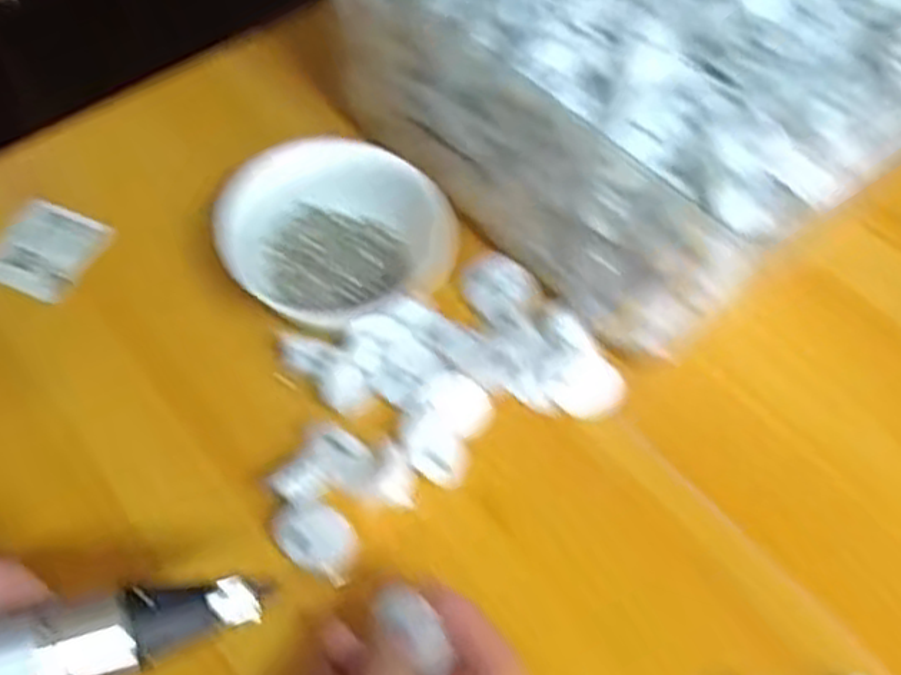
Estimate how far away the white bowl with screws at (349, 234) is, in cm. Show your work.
Edge pixels: (211, 234), (458, 234)
True size ~ 13.5 cm
Size in the image = 458 - 211 = 247 px
Focal length ~ 970 px
Depth = focal length * true size / size in the image = 970 * 13.5 / 247 = 53.0 cm
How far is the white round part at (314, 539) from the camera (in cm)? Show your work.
Edge pixels: (273, 539), (358, 540)
True size ~ 3.9 cm
Size in the image = sqrt((358 - 273)**2 + (540 - 539)**2) = 85 px
Depth = focal length * true size / size in the image = 970 * 3.9 / 85 = 44.5 cm
